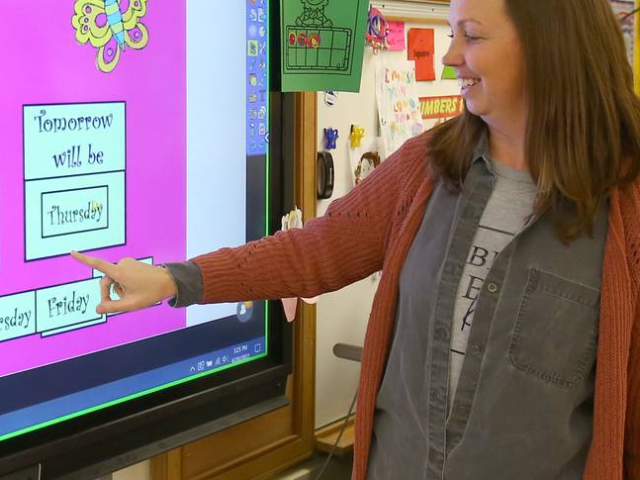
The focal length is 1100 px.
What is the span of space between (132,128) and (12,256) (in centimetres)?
33

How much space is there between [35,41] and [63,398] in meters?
0.55

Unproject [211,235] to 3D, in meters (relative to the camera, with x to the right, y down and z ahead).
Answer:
(-0.20, -0.01, 1.97)

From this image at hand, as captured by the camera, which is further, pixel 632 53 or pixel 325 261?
pixel 632 53

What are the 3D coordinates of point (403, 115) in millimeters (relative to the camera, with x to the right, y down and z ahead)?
(211, -323, 2902)

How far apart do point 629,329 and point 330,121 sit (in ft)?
4.32

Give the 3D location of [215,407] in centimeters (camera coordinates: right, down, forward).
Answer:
(-19, 31, 201)

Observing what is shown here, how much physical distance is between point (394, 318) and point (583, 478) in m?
0.32

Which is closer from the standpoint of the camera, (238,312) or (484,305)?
(484,305)

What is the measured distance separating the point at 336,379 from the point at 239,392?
2.30 feet

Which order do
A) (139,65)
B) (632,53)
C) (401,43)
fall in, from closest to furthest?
(139,65), (401,43), (632,53)

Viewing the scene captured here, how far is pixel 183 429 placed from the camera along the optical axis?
1.92 meters

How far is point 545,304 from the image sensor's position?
1.43 metres

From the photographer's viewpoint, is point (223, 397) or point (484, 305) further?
point (223, 397)

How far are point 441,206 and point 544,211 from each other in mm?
161

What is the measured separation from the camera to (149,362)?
1.86 metres

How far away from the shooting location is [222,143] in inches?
77.9

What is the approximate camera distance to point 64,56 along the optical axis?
5.41 feet

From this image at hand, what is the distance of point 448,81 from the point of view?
10.2 ft

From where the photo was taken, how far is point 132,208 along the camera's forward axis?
179cm

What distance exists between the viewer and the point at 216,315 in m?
2.01

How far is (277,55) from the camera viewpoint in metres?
2.08

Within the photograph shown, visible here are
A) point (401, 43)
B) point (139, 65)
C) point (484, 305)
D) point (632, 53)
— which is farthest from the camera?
point (632, 53)
